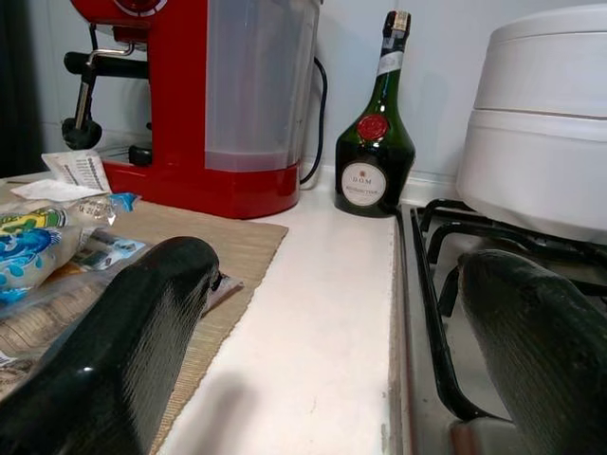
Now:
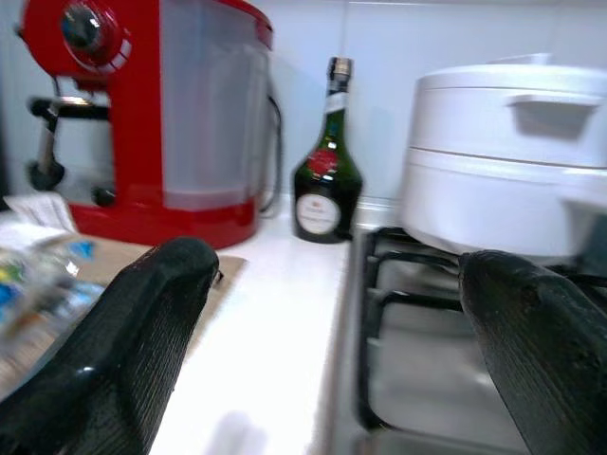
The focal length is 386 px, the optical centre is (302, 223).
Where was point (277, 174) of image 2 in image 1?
[319, 144]
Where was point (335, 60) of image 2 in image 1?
[394, 14]
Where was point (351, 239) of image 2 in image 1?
[397, 214]
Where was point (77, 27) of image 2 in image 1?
out of view
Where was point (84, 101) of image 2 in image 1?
[123, 55]
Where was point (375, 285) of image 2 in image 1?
[436, 260]
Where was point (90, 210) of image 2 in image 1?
[126, 170]
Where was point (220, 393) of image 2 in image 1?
[275, 364]
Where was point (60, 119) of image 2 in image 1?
[97, 78]
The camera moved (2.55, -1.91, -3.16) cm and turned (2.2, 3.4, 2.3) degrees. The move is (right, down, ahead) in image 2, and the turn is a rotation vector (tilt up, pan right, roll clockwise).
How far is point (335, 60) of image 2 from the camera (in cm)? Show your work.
In image 1: (394, 14)
Lens distortion: small
With the camera's turn undone = (394, 14) rotated by (-2.2, -3.4, -2.3) degrees = (361, 32)
Parallax in y = 32 - 60 = -28 px
Pixels from centre = 32 - 223 = -191 px
Depth = (focal length * move down - pixels from centre * move ahead) / parallax = (386 * (-1.91) - (-191) * (-3.16)) / (-28) = (-737.26 - 603.56) / (-28) = -1340.82 / (-28) = 47.9 cm
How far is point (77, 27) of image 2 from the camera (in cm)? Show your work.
In image 1: out of view, so can't triangulate
Depth by eye ≈ 37.3 cm
